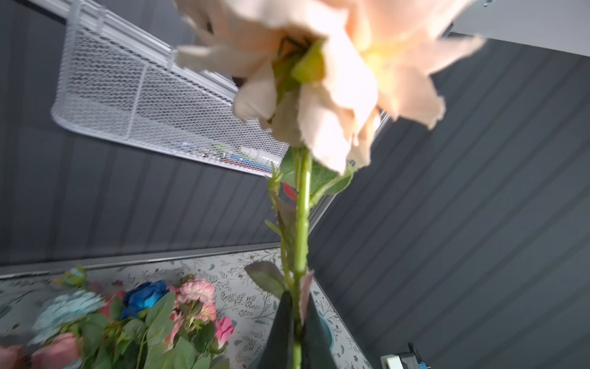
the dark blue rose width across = 1.5 inches
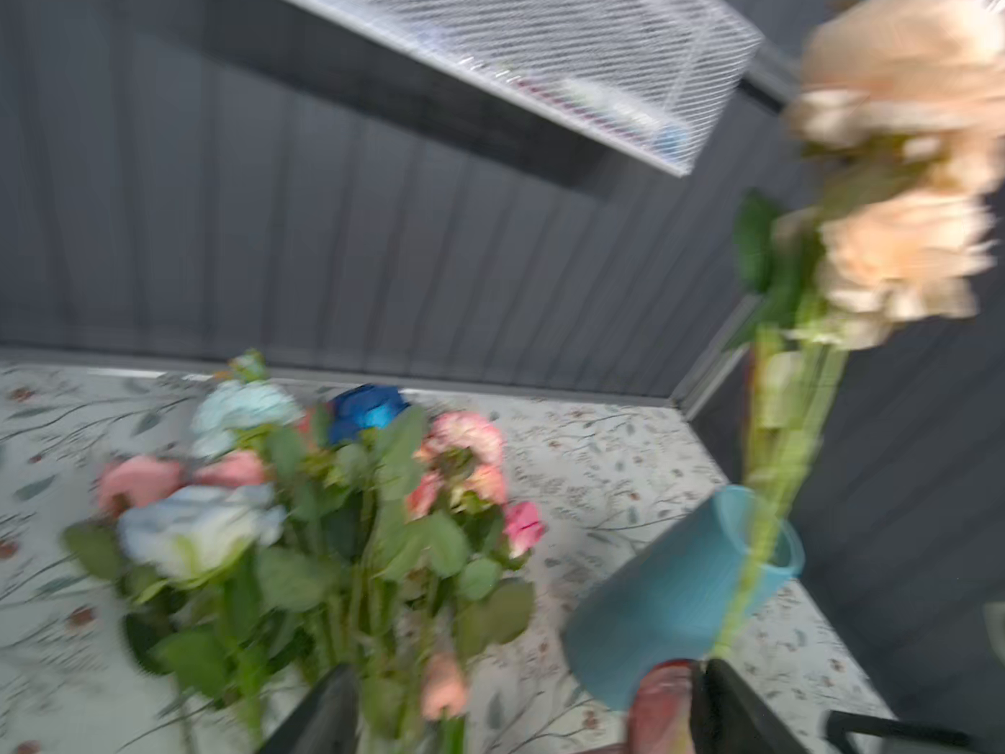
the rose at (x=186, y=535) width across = 2.1 inches
